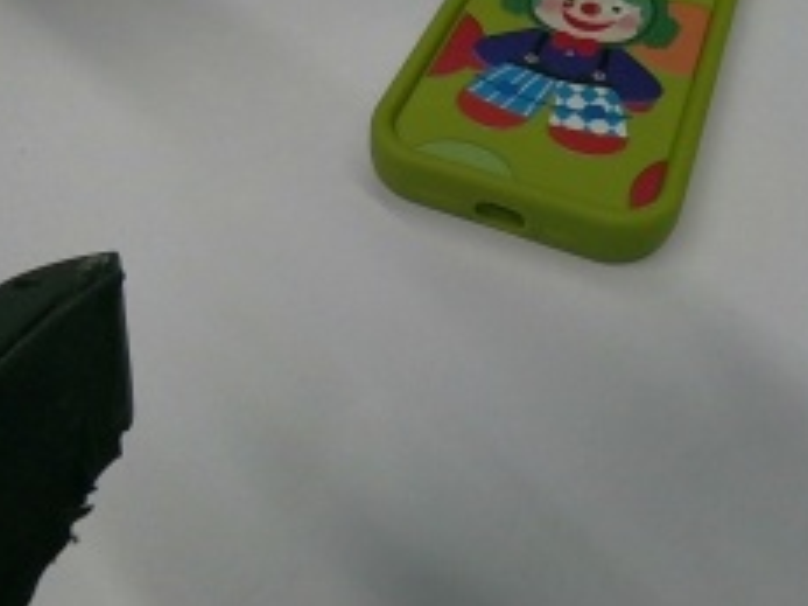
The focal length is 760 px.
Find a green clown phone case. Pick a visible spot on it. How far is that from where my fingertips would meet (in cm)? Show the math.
Where the fingertips would meet: pixel (483, 279), depth ≈ 11.2 cm
Green clown phone case: pixel (540, 117), depth ≈ 18.6 cm
Forward = object depth - fingertip depth = 18.6 - 11.2 = 7.4 cm
Right of the fingertips ≈ 2.0 cm
Down from the fingertips ≈ -3.4 cm
Distance = √(forward² + right² + down²) = √(7.4² + 2.0² + (-3.4)²) = 8.4 cm
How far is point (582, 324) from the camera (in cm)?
16.4
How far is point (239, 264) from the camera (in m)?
0.176
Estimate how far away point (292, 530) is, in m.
0.141
